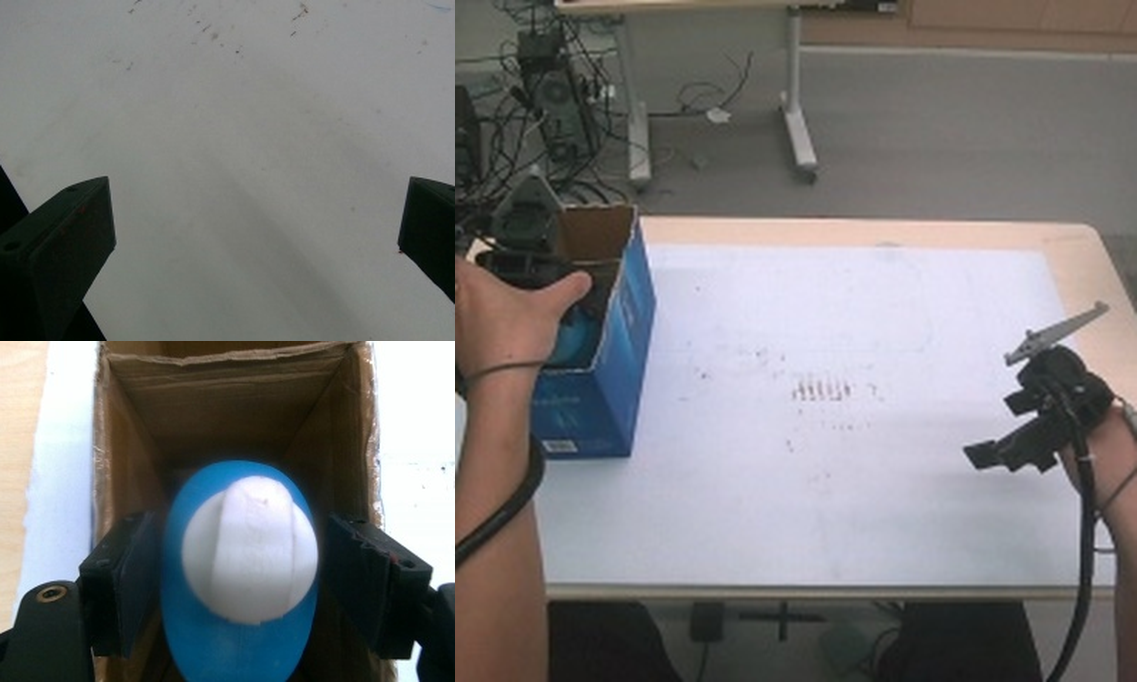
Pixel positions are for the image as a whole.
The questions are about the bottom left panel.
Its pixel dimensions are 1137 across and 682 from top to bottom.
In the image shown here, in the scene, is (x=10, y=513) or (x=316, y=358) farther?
(x=10, y=513)

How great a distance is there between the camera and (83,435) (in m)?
0.29

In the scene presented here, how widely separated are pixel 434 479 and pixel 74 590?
1.001 ft

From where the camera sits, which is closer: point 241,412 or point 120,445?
point 120,445

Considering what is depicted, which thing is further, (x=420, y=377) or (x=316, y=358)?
(x=420, y=377)

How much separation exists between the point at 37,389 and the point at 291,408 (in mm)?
279

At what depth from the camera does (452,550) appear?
10.62 inches

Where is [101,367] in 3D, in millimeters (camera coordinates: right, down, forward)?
(-46, -52, 109)

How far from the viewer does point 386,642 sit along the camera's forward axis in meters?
0.07

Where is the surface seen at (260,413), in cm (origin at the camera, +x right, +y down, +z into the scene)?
(1.7, -5.1, 16.3)

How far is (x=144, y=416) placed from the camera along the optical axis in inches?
6.05

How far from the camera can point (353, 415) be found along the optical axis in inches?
4.67

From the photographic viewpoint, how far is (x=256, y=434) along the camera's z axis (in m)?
0.19

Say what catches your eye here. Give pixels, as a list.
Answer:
- white cap [242,555]

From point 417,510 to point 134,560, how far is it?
272mm

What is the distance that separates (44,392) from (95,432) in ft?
0.81

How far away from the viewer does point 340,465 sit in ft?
0.43

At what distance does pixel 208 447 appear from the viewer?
0.20 metres
